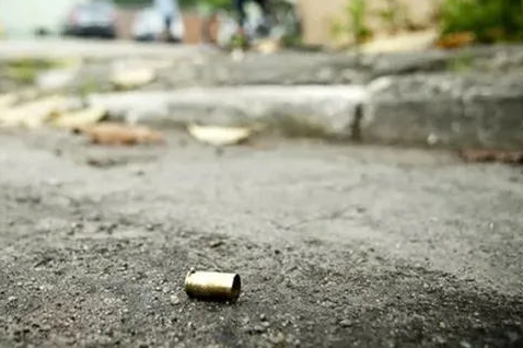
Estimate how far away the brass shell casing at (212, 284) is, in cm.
94.1
